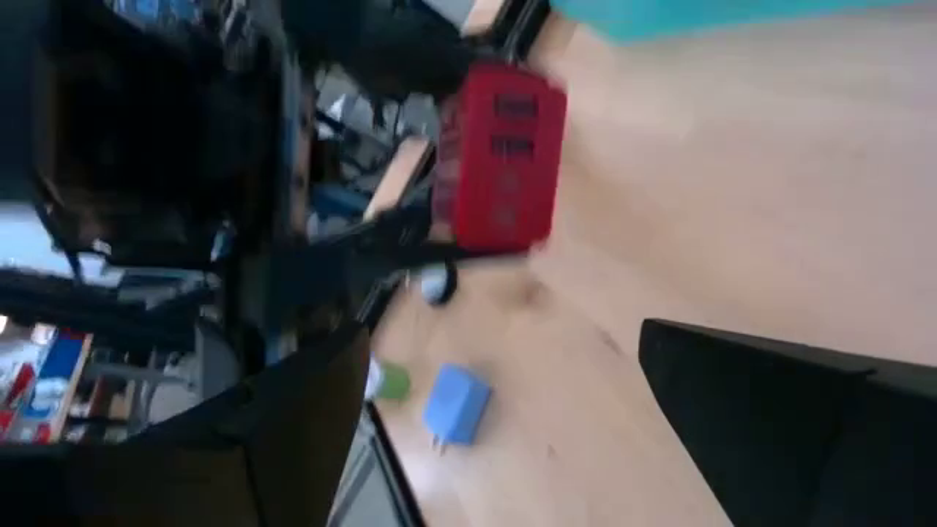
Operator: The block at 502,151 — how far ahead of the fingertips along the approach axis? Roughly is fine.
Robot: about 3 centimeters
Operator: Determine the vertical component, in the gripper camera image, of the block at 502,151's offset from the gripper's pointing line. Roughly is fine.
Robot: up: 4 centimeters
